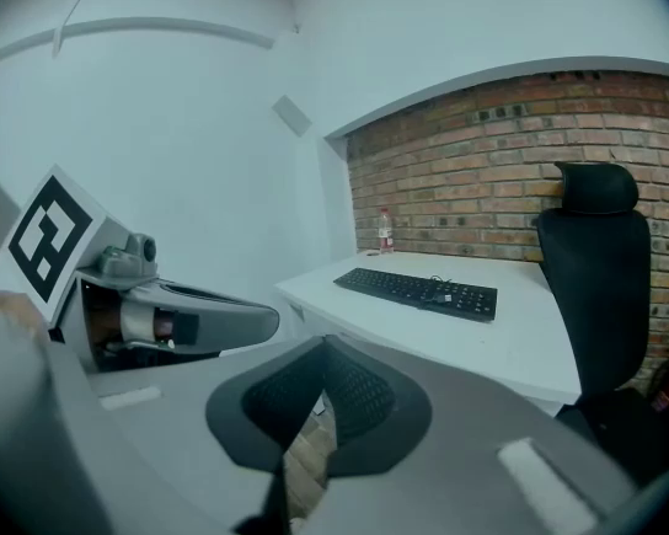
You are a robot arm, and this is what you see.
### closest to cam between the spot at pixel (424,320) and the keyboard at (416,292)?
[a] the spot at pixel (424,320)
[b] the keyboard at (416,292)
a

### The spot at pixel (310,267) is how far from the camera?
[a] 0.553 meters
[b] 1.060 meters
b

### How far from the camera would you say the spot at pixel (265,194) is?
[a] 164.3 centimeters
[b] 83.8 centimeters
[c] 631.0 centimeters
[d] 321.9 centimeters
b

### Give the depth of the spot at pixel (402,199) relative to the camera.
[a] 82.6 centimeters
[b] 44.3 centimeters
a

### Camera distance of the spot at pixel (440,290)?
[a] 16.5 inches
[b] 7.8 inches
a

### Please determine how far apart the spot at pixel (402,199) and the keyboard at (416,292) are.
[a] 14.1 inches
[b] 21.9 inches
b

